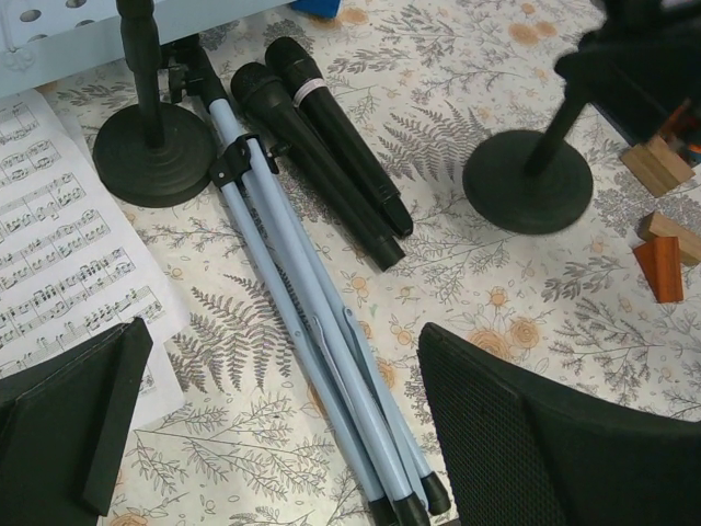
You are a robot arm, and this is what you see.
Along its longest axis, how long is the orange block seen at (x=659, y=252)? (in centimetres) Round it. Number only.
6

